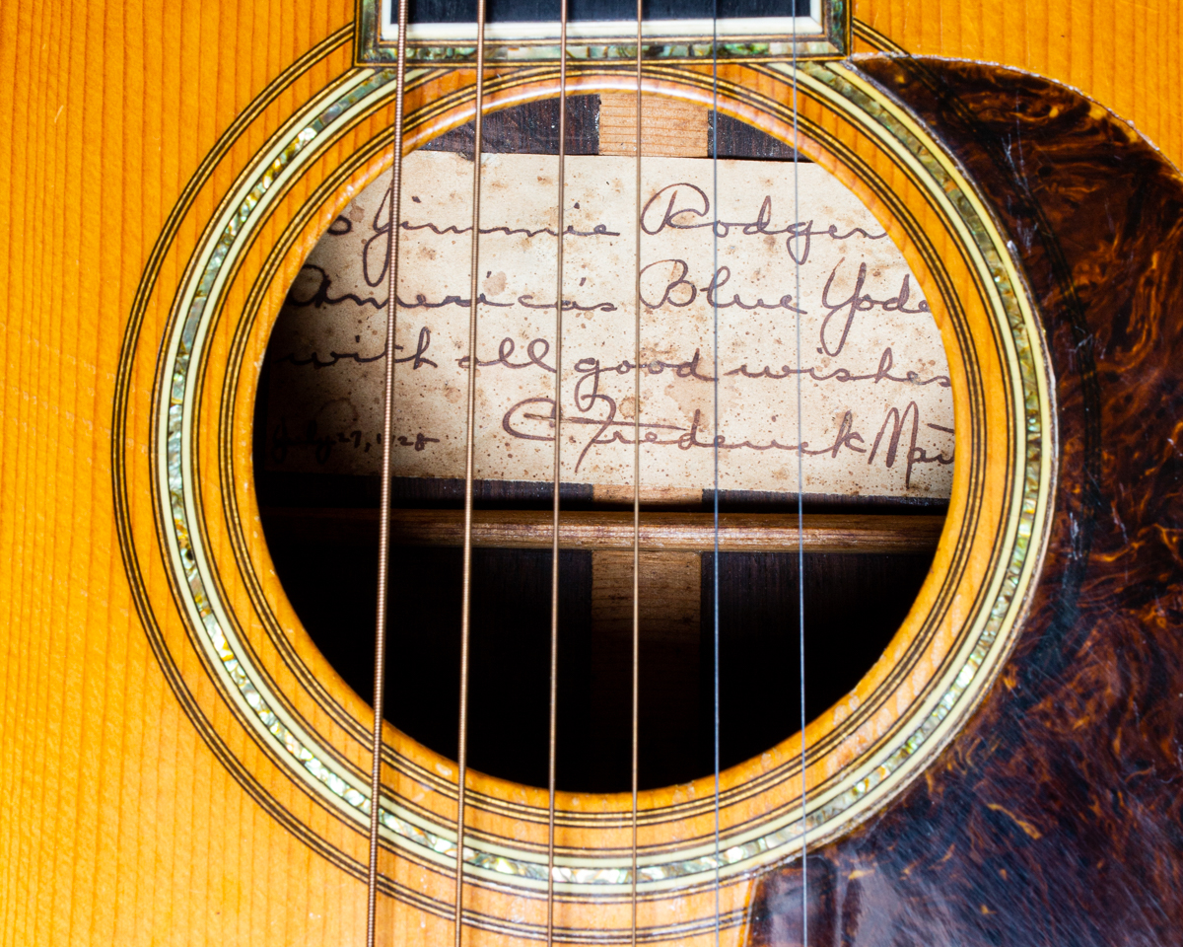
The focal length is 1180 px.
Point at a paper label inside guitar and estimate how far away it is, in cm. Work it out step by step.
Position in the image: (692, 274)
Opposite edges: (280, 318), (942, 350)
Span in pixels = √((942 - 280)² + (350 - 318)²) = 663 px
Real span ≈ 10.8 cm
Distance from the camera = focal length · real span / span in pixels = 1180 · 10.8 / 663 = 19.2 cm
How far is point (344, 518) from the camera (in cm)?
19.2
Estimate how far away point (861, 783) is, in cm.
15.4
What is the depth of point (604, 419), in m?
0.195
